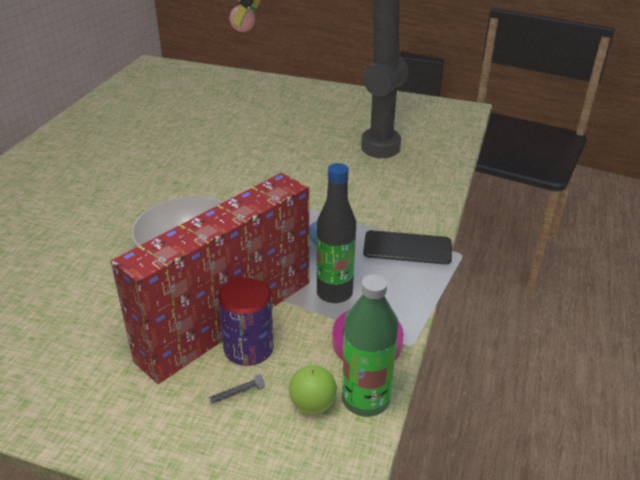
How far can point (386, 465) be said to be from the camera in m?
0.842

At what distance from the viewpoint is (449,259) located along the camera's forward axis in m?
1.157

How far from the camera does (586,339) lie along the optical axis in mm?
2279

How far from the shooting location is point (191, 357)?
3.176 feet

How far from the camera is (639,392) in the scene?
2097mm

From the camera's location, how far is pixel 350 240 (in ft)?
3.323

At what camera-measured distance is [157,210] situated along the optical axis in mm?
1194

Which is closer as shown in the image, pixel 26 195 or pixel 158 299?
pixel 158 299

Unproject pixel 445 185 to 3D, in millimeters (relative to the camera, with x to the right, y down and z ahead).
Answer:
(253, -110, 1364)

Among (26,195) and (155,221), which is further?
(26,195)

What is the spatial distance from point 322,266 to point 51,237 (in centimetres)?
51.5

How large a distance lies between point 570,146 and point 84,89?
2484 mm

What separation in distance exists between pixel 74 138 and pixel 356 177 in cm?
64.0

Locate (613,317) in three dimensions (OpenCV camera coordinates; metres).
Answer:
(1.025, 0.271, 2.366)

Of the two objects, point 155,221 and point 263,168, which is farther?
point 263,168

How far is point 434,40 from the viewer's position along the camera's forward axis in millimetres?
3208

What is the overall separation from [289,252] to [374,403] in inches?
10.74
